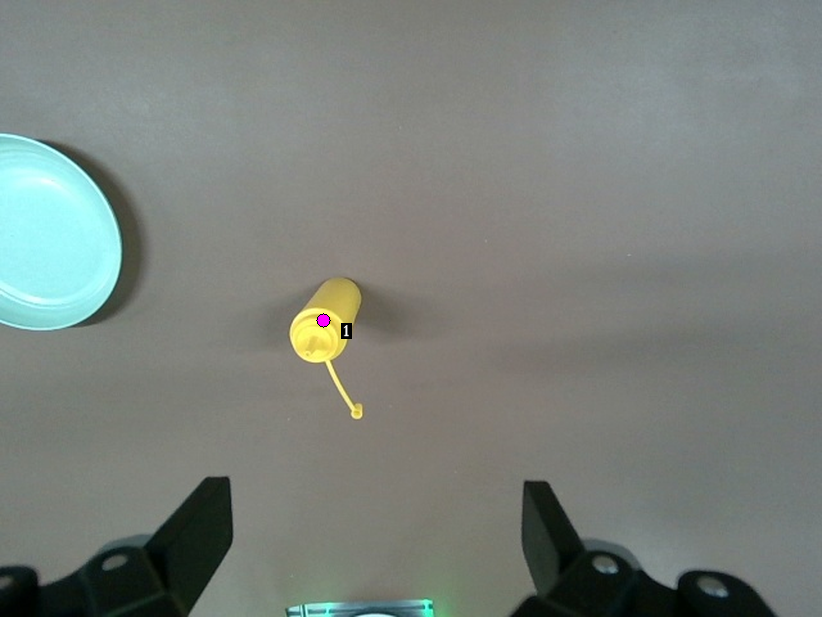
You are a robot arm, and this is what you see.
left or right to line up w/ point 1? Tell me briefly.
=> Confirmed: left.
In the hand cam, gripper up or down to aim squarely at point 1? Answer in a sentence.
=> Go up to aim at point 1.
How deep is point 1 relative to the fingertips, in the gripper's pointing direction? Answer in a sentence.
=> That'd be 24.6 centimeters.
